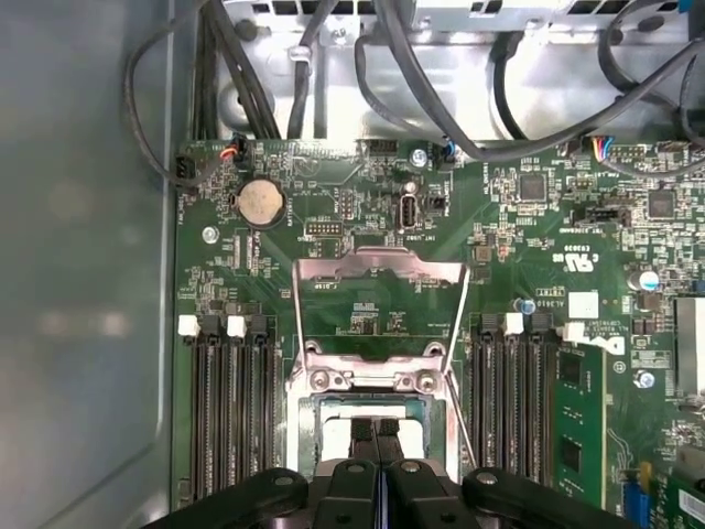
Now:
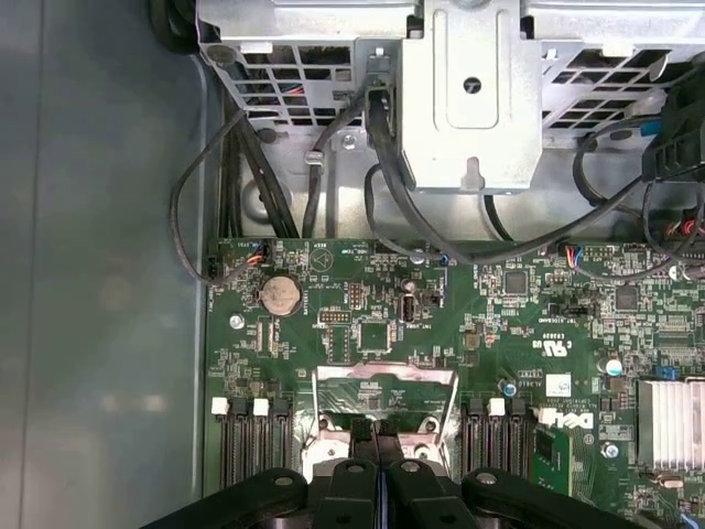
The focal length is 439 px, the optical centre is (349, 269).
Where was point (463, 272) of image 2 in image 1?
[471, 176]
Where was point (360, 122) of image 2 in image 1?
[352, 8]
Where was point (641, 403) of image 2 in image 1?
[680, 325]
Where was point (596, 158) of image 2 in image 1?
[622, 51]
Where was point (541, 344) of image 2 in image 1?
[563, 258]
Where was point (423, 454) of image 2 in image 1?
[428, 384]
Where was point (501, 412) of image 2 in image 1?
[519, 330]
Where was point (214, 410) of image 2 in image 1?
[182, 331]
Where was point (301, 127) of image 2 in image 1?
[285, 18]
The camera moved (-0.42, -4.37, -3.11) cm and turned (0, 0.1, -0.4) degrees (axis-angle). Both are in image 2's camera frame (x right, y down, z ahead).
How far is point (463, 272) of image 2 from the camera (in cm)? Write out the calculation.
Match in image 1: (471, 176)
Lens distortion: small
Corrected for the turn = (471, 176) rotated by (0, -0.1, 0.4) degrees = (471, 177)
Parallax in y = 177 - 272 = -95 px
Pixels from centre = 177 - 269 = -92 px
Depth = (focal length * move down - pixels from centre * move ahead) / parallax = (439 * (-4.37) - (-92) * (-3.11)) / (-95) = (-1918.43 - 286.12) / (-95) = -2204.55 / (-95) = 23.2 cm
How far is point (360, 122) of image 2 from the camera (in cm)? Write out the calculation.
Match in image 1: (352, 8)
Lens distortion: small
Corrected for the turn = (352, 8) rotated by (0, -0.1, 0.4) degrees = (353, 8)
Parallax in y = 8 - 122 = -114 px
Pixels from centre = 8 - 269 = -261 px
Depth = (focal length * move down - pixels from centre * move ahead) / parallax = (439 * (-4.37) - (-261) * (-3.11)) / (-114) = (-1918.43 - 811.71) / (-114) = -2730.14 / (-114) = 23.9 cm
